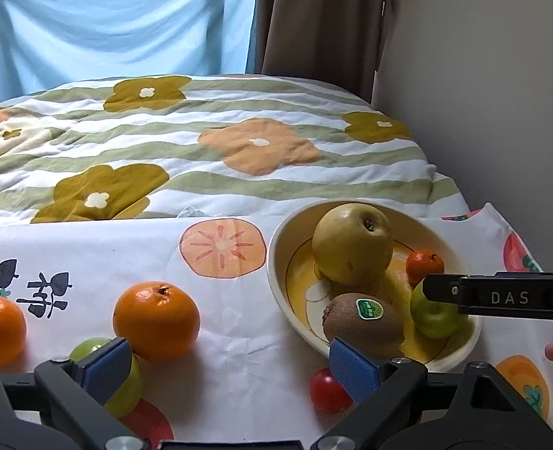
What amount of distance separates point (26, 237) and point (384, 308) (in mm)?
352

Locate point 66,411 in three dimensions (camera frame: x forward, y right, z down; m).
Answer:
(0.062, -0.046, 0.041)

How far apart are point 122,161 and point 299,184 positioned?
39.9 centimetres

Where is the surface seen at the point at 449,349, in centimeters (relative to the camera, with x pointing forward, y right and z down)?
(26.1, 14.6, 9.8)

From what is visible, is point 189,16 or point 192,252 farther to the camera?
point 189,16

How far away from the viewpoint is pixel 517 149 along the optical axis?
2.599 ft

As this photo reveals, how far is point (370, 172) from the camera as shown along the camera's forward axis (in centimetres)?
84.2

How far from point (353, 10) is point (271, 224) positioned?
4.272 feet

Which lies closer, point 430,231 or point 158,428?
point 158,428

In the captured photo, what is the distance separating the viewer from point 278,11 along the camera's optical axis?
4.028 feet

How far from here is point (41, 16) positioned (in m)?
1.081

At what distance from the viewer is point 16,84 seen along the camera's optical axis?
1.217 meters

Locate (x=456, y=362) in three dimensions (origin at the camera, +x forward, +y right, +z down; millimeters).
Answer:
(233, 140, 98)

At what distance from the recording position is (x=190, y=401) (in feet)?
0.722

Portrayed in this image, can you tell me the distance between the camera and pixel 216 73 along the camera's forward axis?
1.507m

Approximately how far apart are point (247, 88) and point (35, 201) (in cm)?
75.3

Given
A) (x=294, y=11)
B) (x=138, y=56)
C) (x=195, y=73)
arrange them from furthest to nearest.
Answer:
(x=195, y=73)
(x=138, y=56)
(x=294, y=11)

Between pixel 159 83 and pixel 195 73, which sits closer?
pixel 159 83

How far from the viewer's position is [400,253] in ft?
1.172

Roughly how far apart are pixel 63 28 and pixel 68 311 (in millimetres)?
1464

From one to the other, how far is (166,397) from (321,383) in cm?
10.8

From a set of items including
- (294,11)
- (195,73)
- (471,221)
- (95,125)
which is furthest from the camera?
(195,73)

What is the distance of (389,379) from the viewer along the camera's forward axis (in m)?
0.090
